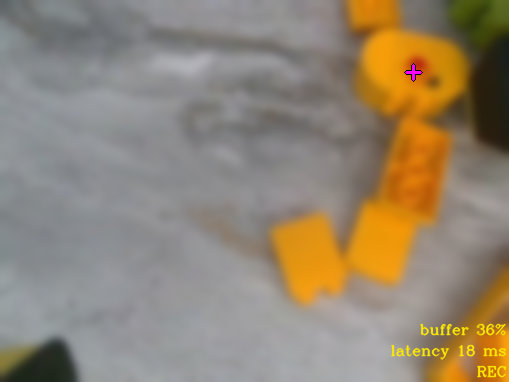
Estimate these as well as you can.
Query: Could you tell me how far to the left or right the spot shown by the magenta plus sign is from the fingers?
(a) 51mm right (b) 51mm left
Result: (a) 51mm right
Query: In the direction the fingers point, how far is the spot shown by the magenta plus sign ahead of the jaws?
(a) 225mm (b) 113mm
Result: (a) 225mm
